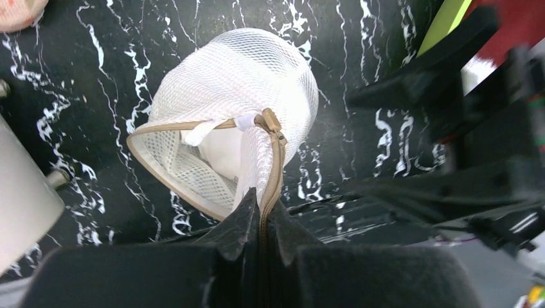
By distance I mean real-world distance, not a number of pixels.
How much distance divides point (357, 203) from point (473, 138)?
311 mm

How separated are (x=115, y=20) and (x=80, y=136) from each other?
0.157 metres

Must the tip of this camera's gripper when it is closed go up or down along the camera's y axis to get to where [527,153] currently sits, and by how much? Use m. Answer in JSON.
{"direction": "up", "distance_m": 0.021}

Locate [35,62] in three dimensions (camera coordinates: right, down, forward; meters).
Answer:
(-0.282, -0.114, 0.332)

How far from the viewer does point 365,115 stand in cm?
43.1

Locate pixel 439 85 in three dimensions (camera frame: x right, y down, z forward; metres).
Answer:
(0.137, -0.057, 0.219)

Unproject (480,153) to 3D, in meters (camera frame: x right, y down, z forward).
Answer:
(0.137, -0.002, 0.177)

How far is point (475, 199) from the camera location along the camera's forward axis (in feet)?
0.504

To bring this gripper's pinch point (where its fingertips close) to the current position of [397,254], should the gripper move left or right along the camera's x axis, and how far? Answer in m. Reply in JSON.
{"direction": "right", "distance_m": 0.017}

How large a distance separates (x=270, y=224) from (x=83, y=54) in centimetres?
36.8

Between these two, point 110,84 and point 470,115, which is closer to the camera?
point 470,115

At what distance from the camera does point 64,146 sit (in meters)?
0.369

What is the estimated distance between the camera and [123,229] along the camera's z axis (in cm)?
42.2

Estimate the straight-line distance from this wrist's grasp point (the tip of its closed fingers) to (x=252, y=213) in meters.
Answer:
0.051

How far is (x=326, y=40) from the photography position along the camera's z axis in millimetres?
384

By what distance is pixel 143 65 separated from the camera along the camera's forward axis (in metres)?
0.354

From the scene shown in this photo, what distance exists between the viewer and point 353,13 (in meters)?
0.379

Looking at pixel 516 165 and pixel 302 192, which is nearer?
pixel 516 165

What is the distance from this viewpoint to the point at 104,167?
0.387 metres

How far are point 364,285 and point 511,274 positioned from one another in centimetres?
83.0

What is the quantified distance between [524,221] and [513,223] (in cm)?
1.2

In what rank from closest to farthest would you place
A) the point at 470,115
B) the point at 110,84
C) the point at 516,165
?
the point at 516,165 → the point at 470,115 → the point at 110,84

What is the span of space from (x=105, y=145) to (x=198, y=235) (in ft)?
0.634

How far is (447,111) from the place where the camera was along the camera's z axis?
0.723ft

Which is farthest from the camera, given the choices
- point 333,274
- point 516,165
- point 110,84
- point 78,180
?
point 78,180

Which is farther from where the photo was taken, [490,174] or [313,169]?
[313,169]

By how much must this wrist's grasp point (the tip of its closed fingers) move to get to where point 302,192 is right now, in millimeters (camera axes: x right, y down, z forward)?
(59, 39, 306)
